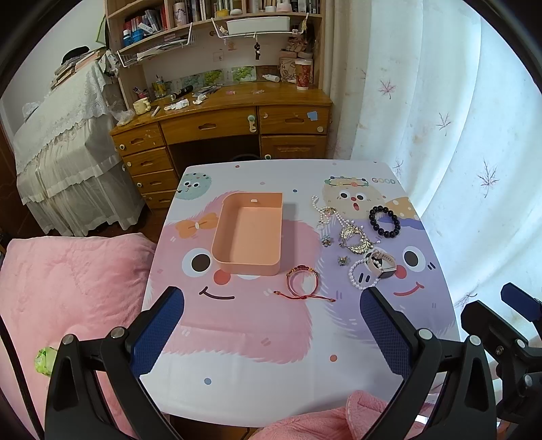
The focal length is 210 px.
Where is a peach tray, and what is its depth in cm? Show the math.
Position in the image: (248, 234)
Edge pixels: (215, 231), (281, 234)
Apparent size = √((281 - 215)² + (234 - 231)²) = 66 px
Actual size ≈ 13.8 cm
Depth = focal length × actual size / apparent size = 210 × 13.8 / 66 = 43.9 cm
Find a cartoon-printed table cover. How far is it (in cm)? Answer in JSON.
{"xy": [236, 338], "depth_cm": 31.8}
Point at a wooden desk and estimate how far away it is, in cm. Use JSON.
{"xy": [220, 115], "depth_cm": 84.1}
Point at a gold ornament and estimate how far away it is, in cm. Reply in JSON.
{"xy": [356, 239], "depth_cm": 42.8}
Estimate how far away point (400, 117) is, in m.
0.477
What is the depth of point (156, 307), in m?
0.082
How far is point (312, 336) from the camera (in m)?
0.315
